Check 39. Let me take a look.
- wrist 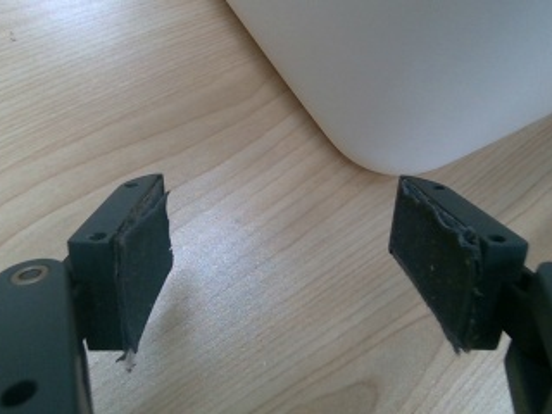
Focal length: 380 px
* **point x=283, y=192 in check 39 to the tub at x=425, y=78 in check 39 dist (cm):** 6.6
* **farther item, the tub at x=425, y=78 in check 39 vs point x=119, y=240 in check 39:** tub at x=425, y=78 in check 39
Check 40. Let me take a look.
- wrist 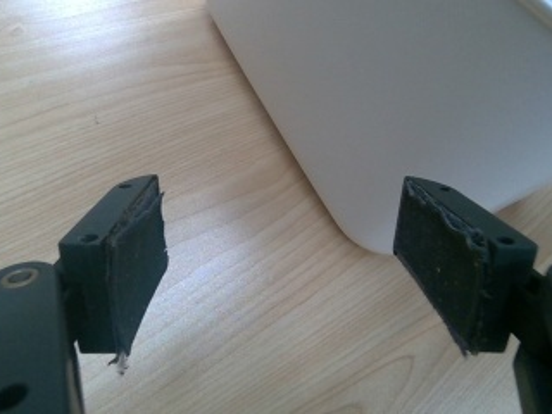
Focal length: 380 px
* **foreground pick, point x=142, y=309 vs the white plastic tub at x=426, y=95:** point x=142, y=309
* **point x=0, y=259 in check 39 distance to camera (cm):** 12.5
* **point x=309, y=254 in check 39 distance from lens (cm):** 14.6
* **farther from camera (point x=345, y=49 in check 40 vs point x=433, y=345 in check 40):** point x=433, y=345 in check 40
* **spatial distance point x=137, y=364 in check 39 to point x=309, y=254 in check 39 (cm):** 7.2
